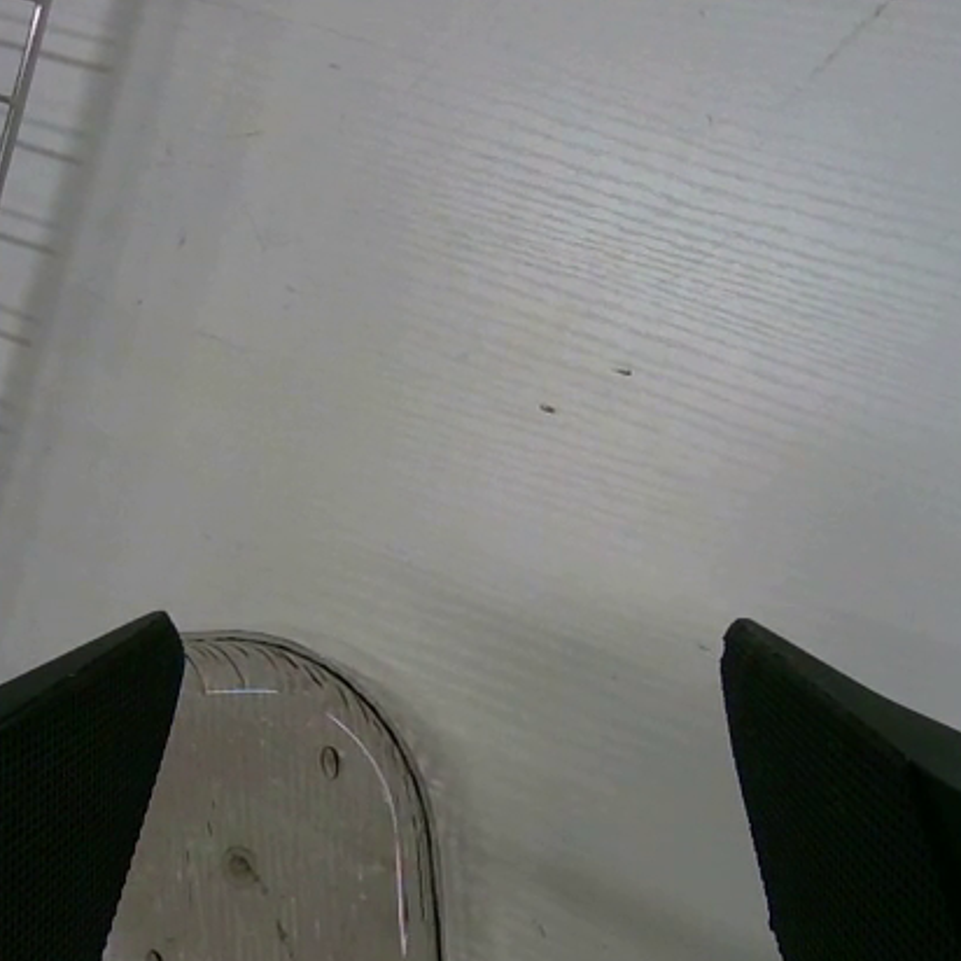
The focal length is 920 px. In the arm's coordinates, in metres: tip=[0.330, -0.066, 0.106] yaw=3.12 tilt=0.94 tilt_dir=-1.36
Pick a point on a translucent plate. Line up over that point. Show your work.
Translucent plate: at (271, 955)
Going straight down, the gripper lands at: (573, 609)
Offset right in the image ≈ -0.090 m
Offset up in the image ≈ -0.106 m
Image right, in the arm's axes = (cos(yaw), sin(yaw)) = (cos(3.12), sin(3.12)) = (-1.000, 0.022)
Image up, in the arm's axes = (-sin(yaw), cos(yaw)) = (-0.022, -1.000)
Move = offset right * image right + offset up * image up = -0.090 * (-1.000, 0.022) + (-0.106) * (-0.022, -1.000) = (0.092, 0.104) m
Target = tip + move = (0.330, -0.066) + (0.092, 0.104) = (0.422, 0.038) m
Distance to move = sqrt(0.092^2 + 0.104^2) = 0.139 m
Lined up before the move (within 0.02 m)? 0.139 >= 0.02, so no
